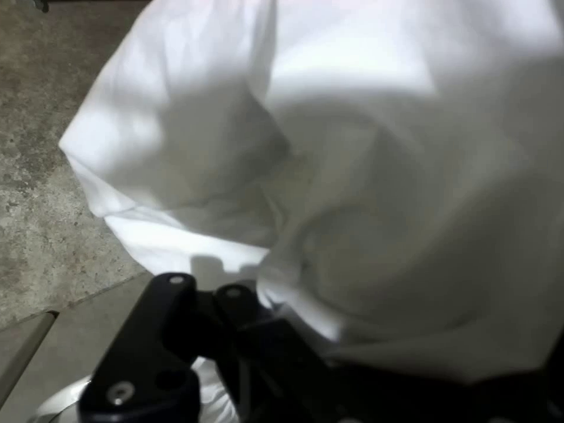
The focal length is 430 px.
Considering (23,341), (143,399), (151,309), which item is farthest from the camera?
(23,341)

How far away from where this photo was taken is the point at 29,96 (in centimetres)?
69.1

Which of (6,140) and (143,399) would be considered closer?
(143,399)

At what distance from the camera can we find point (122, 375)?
0.08 metres

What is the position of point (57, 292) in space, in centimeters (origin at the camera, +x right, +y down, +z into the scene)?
(-39.4, 14.2, 72.8)

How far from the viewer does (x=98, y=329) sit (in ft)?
1.83

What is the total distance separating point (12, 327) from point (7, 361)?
188mm

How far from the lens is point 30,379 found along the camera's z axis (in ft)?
1.51

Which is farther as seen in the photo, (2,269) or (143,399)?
(2,269)

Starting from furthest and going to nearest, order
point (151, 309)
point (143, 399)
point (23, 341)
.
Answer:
point (23, 341)
point (151, 309)
point (143, 399)

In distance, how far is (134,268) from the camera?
0.77 metres

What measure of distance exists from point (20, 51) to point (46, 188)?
8.98 inches

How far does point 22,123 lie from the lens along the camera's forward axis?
0.69 metres

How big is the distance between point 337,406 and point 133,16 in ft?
2.62

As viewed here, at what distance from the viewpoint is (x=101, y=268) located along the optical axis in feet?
2.46

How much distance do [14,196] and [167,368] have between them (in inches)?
29.30

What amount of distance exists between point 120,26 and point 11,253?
1.417 feet

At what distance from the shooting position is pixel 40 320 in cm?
69.5

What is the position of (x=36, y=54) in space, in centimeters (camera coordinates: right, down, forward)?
(-40.9, -26.2, 69.0)

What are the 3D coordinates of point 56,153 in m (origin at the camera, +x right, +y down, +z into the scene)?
(-0.385, -0.099, 0.709)

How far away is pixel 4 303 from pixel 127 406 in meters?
0.78

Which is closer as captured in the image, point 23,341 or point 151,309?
point 151,309

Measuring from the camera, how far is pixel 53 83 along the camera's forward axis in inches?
27.56
